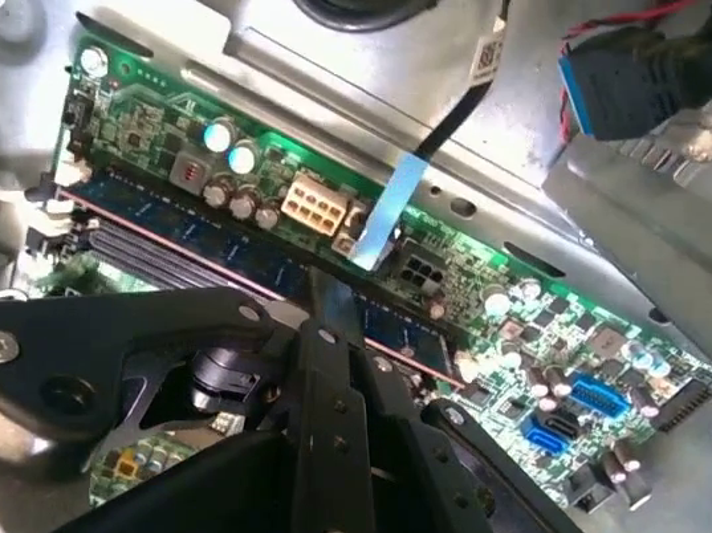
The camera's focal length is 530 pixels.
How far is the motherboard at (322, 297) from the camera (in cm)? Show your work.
Actual size ≈ 22.9 cm
Endpoints: (56, 158), (639, 463)
Apparent size = sqrt((639 - 56)^2 + (463 - 158)^2) = 658 px
Depth = focal length * actual size / apparent size = 530 * 22.9 / 658 = 18.4 cm
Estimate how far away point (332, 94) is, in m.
0.17
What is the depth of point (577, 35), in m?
0.13
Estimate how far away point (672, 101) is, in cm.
10.4
